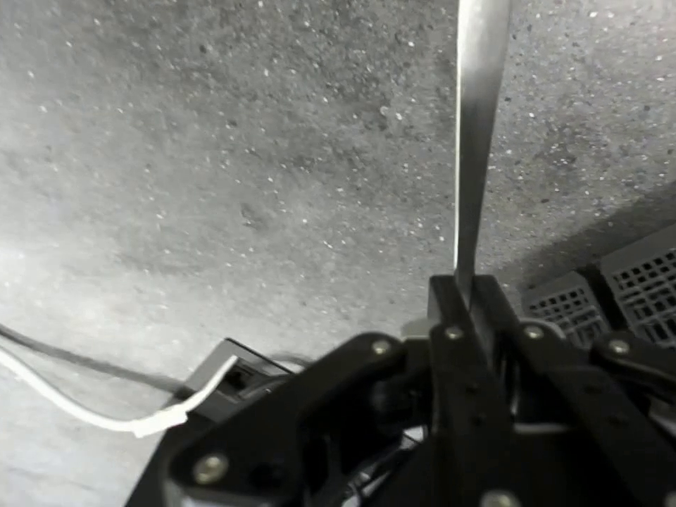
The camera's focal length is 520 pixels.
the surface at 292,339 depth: 413 mm
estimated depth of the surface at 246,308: 400 mm
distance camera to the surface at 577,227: 334 mm
